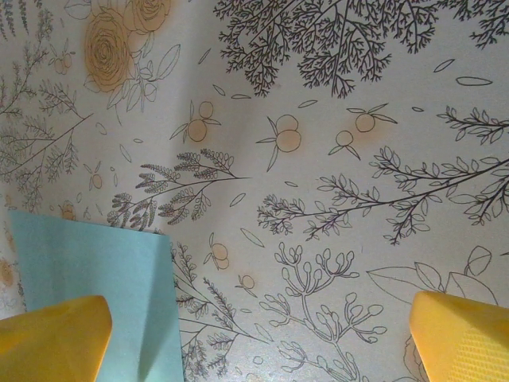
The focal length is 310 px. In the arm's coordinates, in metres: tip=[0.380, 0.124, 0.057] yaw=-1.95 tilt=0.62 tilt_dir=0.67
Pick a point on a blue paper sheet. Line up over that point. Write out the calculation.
Blue paper sheet: pixel (69, 259)
Going straight down, the gripper lands at: (313, 262)
Offset right in the picture ≈ -0.190 m
Offset up in the picture ≈ -0.033 m
Picture right, in the arm's axes = (cos(yaw), sin(yaw)) = (cos(-1.95), sin(-1.95)) = (-0.370, -0.929)
Picture up, in the arm's axes = (-sin(yaw), cos(yaw)) = (0.929, -0.370)
Move = offset right × picture right + offset up × picture up = -0.190 × (-0.370, -0.929) + (-0.033) × (0.929, -0.370) = (0.040, 0.189) m
New position = tip + move = (0.380, 0.124) + (0.040, 0.189) = (0.420, 0.313) m
Distance to move = √(0.040² + 0.189²) = 0.193 m
Lined up to begin with (within 0.02 m)? 0.193 ≥ 0.02, so no
